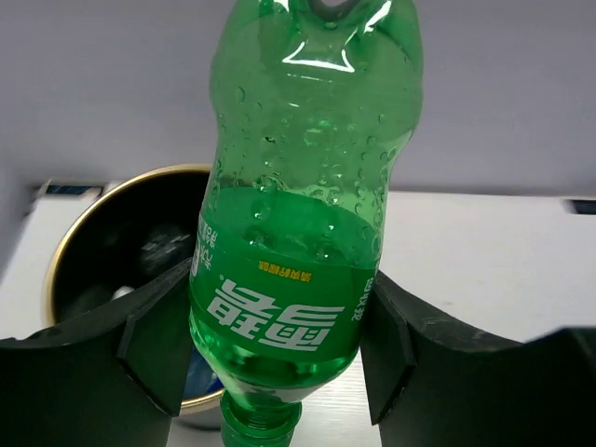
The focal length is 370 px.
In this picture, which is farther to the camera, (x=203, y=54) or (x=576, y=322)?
(x=576, y=322)

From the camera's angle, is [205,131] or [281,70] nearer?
[281,70]

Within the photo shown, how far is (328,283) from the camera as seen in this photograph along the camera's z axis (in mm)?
101

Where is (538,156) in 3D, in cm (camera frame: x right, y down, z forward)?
(41.6, -11.8, 60.7)

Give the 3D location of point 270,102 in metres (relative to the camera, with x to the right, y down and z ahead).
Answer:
(-0.005, -0.033, 0.098)

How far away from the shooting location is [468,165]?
62.8cm

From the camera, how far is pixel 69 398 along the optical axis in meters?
0.06

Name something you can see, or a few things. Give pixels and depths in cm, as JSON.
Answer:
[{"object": "bin", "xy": [84, 219], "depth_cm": 32.8}, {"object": "green plastic bottle", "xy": [298, 233], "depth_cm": 9.9}]

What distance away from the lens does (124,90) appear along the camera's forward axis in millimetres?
507

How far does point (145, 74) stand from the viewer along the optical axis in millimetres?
483

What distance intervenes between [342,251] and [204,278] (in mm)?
42

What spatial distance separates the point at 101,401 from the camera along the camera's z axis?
71 millimetres

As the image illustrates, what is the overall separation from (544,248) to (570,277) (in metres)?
0.06

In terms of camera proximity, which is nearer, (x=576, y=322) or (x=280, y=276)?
(x=280, y=276)

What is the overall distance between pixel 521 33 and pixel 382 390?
0.49 metres

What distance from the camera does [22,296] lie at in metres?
0.56

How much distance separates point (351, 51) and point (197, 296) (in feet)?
0.27

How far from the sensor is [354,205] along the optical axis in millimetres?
104
